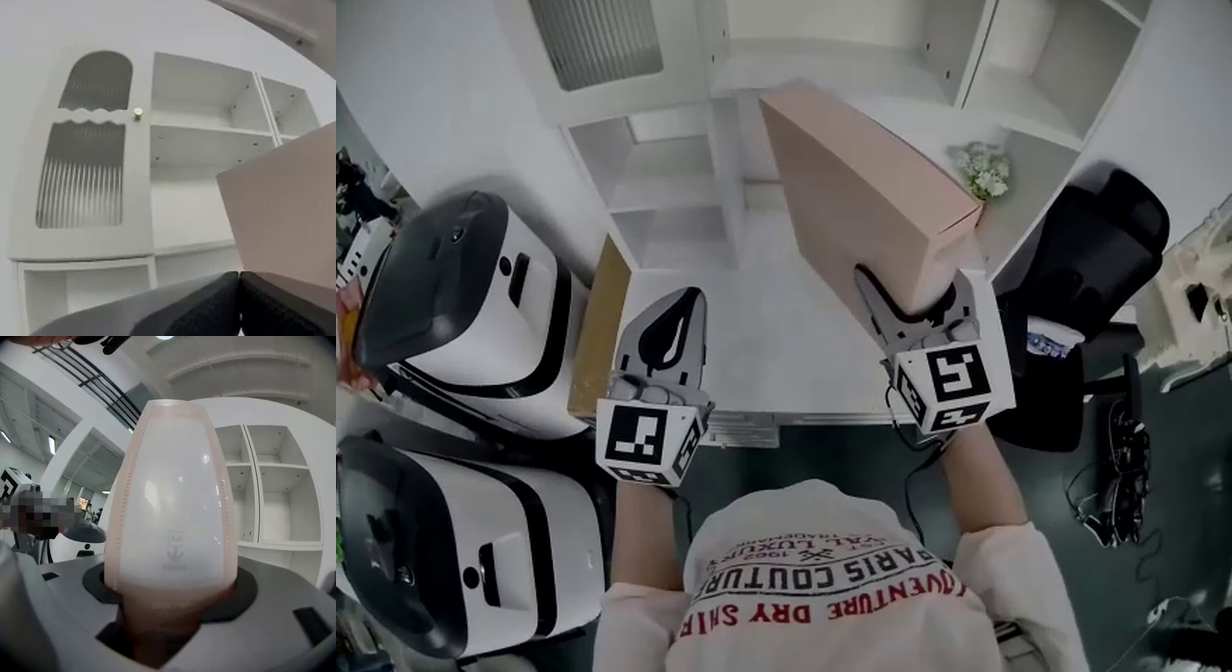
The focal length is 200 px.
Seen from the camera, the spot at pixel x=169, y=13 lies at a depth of 1.190 m.
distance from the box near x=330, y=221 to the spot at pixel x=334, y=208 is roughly 0.017 m
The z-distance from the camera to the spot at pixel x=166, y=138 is 0.567 m.
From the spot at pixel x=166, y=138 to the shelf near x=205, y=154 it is 0.157 m.
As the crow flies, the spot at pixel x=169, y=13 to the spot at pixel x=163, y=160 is 1.115 m.
